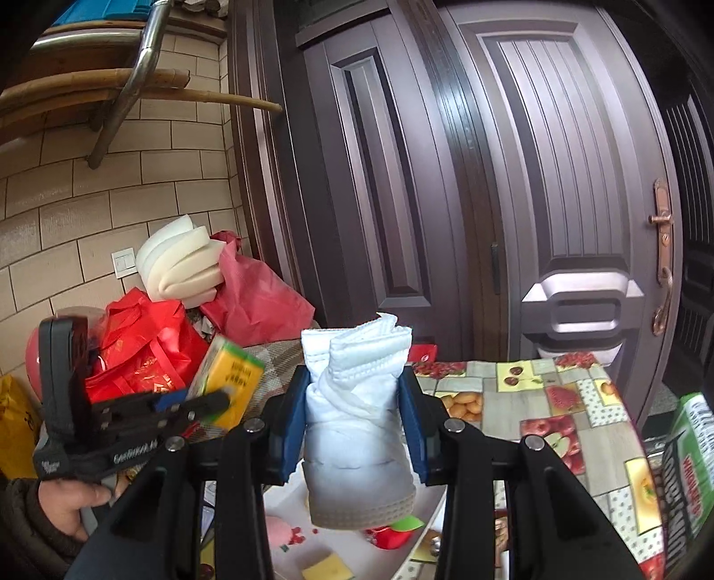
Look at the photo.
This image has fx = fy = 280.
<question>Could you estimate how far the folded white cloth at <355, 401> is from the camera in inches?</question>
<answer>Somewhere near 3.7 inches.</answer>
<question>Check whether the point at <443, 208> lies at a greater depth than the point at <508, 473>.</question>
<answer>Yes.</answer>
<question>The point at <346, 321>: how much farther than the point at <246, 475> in inches?</question>
<answer>by 41.2 inches</answer>
<question>what depth is the point at <545, 371> at
(in inches)</question>
<answer>22.1 inches or so.</answer>
